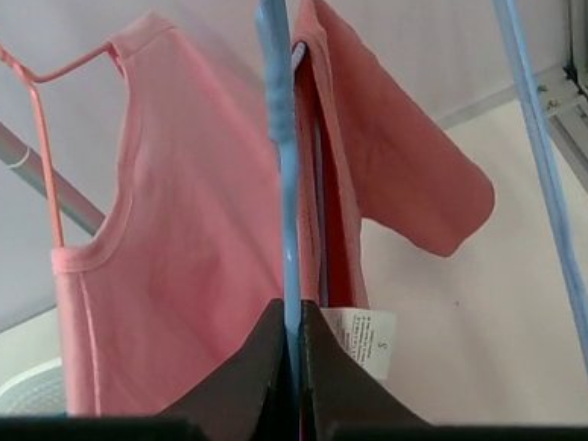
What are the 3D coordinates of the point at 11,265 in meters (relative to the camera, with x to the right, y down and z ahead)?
(-0.389, 0.062, 0.816)

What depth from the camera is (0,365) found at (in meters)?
0.881

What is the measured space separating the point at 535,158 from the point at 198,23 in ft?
1.337

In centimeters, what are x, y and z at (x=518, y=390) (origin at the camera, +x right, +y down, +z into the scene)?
(22.0, 16.6, 57.0)

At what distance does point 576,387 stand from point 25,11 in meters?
0.627

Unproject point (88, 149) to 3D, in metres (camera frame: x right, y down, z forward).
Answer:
(-0.238, -0.082, 0.696)

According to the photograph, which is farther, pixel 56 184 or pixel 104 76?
pixel 104 76

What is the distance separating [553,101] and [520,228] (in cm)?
19.3

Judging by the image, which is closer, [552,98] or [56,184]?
[56,184]

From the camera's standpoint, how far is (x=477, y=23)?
68.1cm

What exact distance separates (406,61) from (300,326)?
62.2 centimetres

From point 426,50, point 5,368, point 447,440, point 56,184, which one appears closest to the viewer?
point 447,440

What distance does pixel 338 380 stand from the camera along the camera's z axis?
96mm

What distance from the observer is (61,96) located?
63.4cm

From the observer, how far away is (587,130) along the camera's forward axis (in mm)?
701

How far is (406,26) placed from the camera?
66.3 centimetres

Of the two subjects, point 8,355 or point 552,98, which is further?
point 8,355

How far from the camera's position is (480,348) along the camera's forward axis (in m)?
0.607

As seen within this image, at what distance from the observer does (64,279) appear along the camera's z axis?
0.997ft

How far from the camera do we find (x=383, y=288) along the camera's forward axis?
68.7 centimetres

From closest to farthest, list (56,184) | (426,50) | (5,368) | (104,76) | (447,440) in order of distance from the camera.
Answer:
(447,440)
(56,184)
(104,76)
(426,50)
(5,368)

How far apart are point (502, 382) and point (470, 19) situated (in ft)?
1.309

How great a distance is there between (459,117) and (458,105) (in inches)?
0.64
